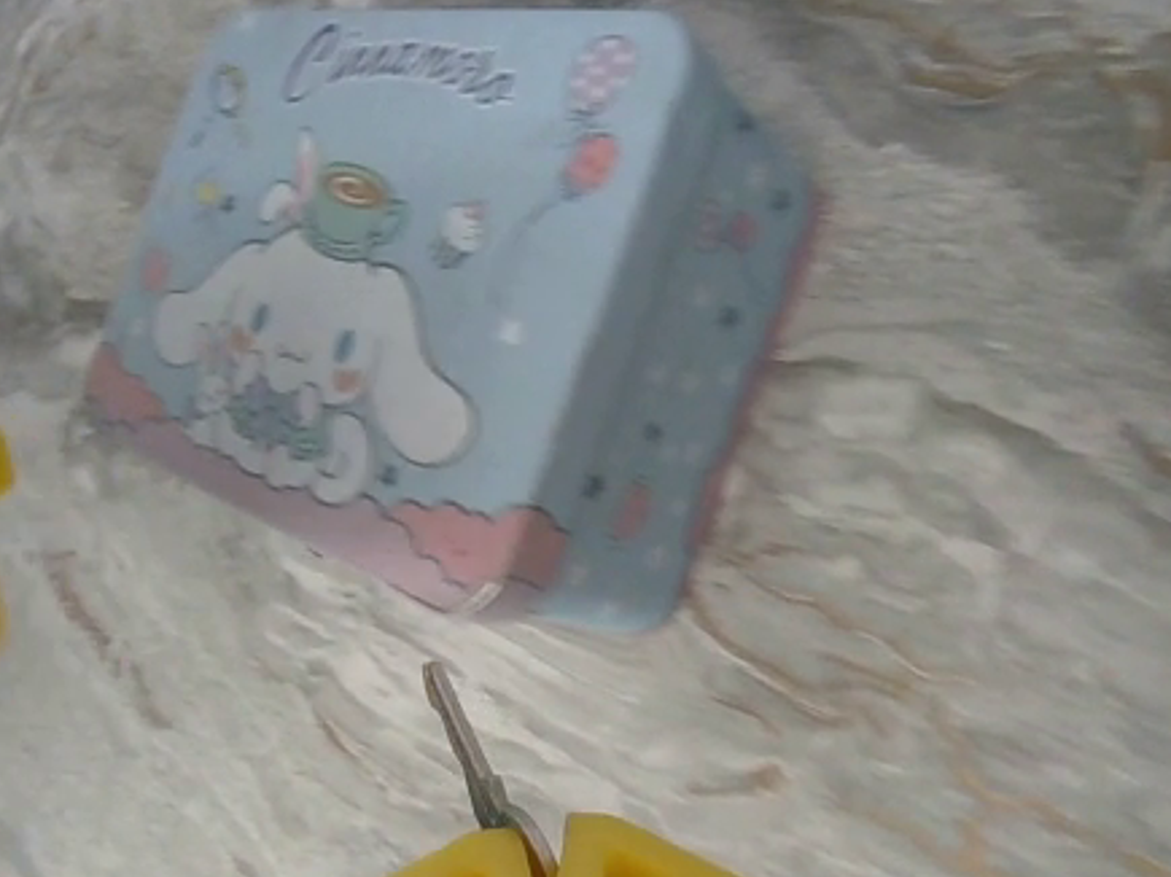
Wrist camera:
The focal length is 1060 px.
Does the tin box have a width larger than 20 centimetres? (yes/no)

no

Please report the distance between the lens and the tin box. Roughly is fine. Spell it out.

twenty-two centimetres

what's the real distance the tin box located at column 475, row 324 to the tabletop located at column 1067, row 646
Roughly is fine. Spell it out.

fourteen centimetres

What's the camera's distance to the tabletop? Roughly is fine. Spell it out.

twenty-one centimetres

